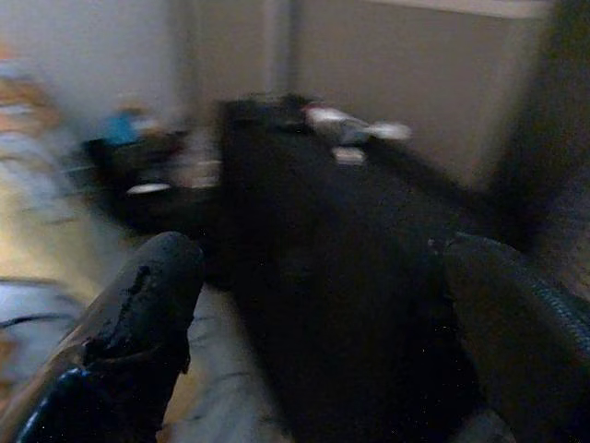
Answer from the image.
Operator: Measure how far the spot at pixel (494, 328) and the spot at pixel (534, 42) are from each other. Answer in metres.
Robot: I'd say 0.604 metres.
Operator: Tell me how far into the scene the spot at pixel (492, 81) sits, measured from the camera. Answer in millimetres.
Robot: 586 millimetres or so.
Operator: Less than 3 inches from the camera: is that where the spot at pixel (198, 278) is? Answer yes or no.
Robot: No.
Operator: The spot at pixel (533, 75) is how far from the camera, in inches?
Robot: 22.0 inches, roughly.
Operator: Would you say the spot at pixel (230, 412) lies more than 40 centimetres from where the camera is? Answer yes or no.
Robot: Yes.
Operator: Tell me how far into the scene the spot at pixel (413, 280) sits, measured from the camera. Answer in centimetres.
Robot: I'd estimate 43.4 centimetres.
